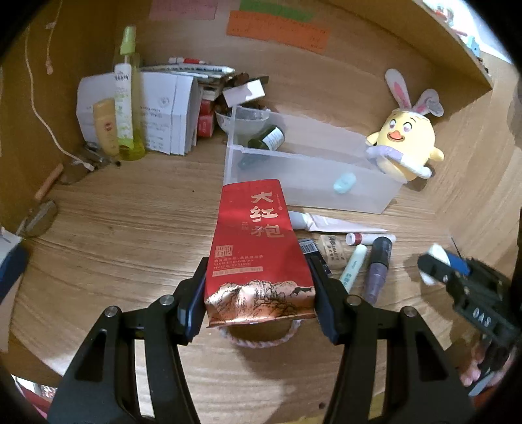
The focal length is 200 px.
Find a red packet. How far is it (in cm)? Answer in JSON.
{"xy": [258, 273], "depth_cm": 9.5}
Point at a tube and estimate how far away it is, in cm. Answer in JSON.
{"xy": [301, 221], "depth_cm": 22.0}
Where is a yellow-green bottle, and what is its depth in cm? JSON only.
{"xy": [134, 155], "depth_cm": 27.0}
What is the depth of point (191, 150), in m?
0.322
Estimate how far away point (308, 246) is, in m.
0.209
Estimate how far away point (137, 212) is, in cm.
20.4
